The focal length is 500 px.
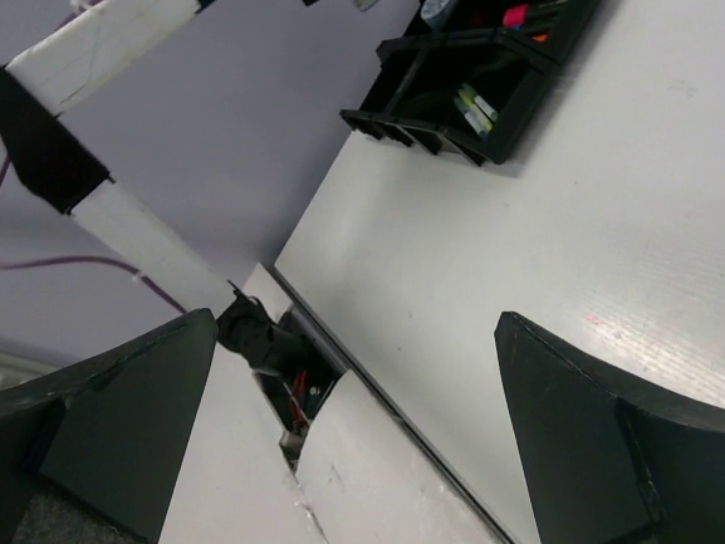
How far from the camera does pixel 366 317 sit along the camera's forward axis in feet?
2.040

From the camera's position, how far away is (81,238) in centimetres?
78.9

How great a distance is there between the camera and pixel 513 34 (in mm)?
496

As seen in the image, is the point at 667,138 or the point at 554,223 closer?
the point at 667,138

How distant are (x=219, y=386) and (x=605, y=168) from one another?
2.287 feet

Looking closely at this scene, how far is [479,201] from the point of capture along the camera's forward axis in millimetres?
544

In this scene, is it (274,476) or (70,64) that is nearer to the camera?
(70,64)

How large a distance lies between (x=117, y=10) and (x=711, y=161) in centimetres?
52.7

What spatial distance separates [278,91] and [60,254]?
440 millimetres

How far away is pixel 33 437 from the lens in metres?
0.073

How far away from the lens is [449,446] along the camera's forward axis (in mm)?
450

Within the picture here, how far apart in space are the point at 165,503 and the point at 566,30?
0.549 metres

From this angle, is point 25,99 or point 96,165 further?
point 96,165

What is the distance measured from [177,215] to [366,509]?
1.869 ft

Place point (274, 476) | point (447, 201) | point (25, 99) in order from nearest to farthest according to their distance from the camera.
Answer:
1. point (25, 99)
2. point (447, 201)
3. point (274, 476)

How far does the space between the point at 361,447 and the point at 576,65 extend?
0.466 metres

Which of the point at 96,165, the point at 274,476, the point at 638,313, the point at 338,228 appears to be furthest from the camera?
the point at 338,228

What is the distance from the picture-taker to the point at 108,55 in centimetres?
46.0

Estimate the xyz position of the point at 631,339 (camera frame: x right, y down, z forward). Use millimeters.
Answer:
(199, 50, 360)

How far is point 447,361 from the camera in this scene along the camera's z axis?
19.28 inches

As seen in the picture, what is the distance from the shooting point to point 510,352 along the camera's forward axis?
13.4 centimetres

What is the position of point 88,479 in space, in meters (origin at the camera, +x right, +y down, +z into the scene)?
(-0.048, 0.036, 0.087)

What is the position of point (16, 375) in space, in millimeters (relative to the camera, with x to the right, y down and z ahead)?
(-548, 163, 790)
